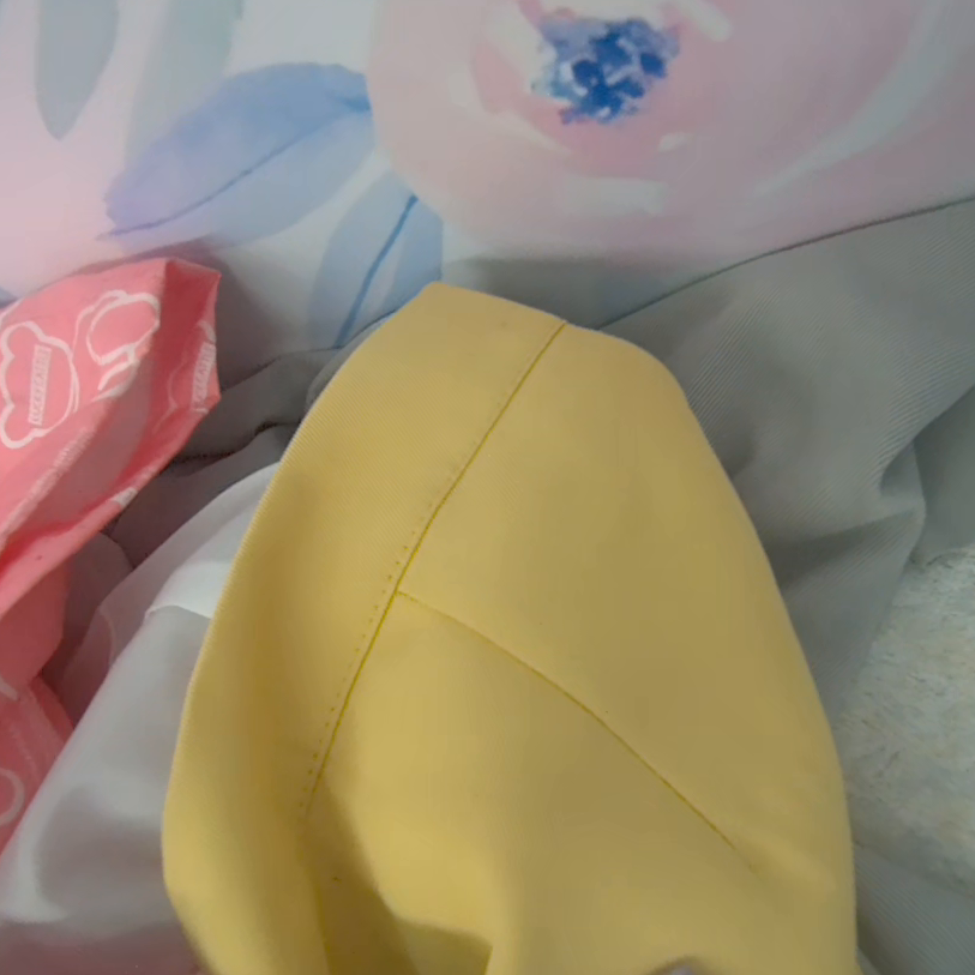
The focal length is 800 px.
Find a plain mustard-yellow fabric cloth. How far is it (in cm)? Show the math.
Pixel: (510, 777)
Opposite edges: (165, 814), (812, 687)
Span in the image = sqrt((812 - 165)^2 + (814 - 687)^2) = 659 px
Real span: about 12.3 cm
Depth = focal length * real span / span in the image = 800 * 12.3 / 659 = 14.9 cm
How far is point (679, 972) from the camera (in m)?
0.137
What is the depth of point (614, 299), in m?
0.229
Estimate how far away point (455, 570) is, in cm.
16.4
